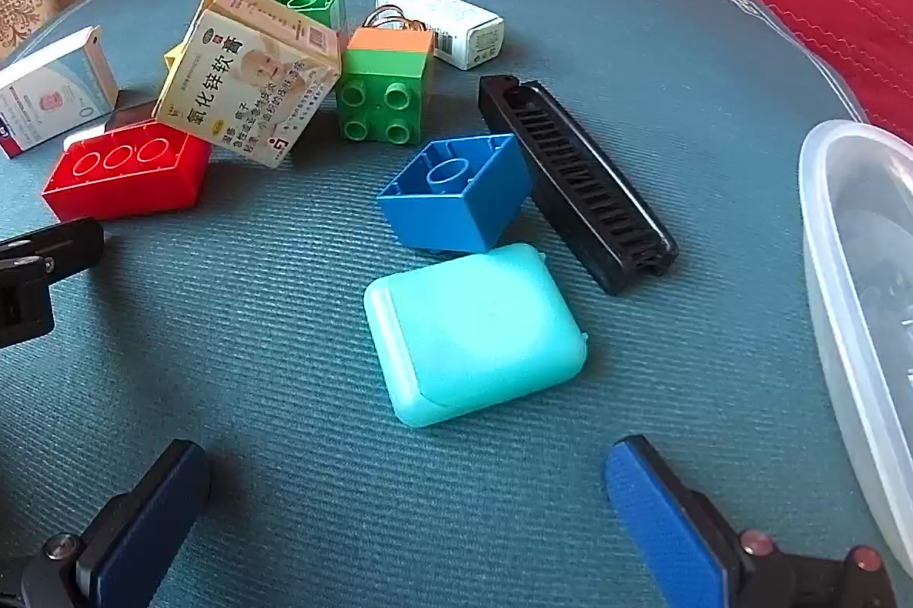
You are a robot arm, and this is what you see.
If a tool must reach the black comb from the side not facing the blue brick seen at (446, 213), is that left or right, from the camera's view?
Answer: right
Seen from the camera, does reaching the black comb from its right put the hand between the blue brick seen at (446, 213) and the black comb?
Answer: no
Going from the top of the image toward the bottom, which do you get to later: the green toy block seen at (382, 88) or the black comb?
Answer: the black comb
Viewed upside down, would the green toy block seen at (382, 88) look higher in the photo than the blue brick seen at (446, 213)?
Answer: no
